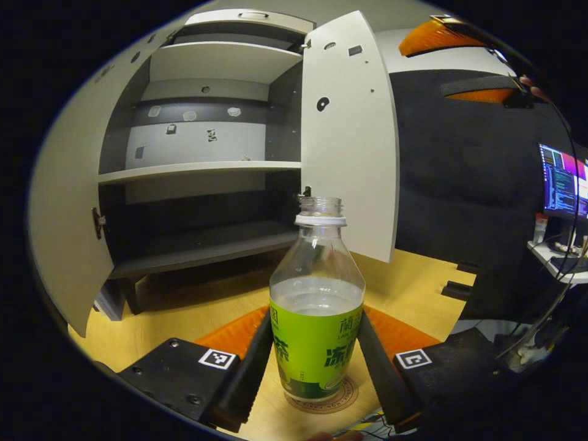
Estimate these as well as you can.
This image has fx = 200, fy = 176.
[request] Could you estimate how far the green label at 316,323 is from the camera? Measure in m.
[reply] 0.091 m
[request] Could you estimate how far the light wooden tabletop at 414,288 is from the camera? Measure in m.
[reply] 0.391 m
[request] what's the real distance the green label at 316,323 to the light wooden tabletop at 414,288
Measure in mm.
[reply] 434 mm
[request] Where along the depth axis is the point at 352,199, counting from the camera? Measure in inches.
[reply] 12.6 in
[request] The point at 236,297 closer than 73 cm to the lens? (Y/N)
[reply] Y
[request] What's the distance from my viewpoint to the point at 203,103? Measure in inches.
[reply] 19.7 in
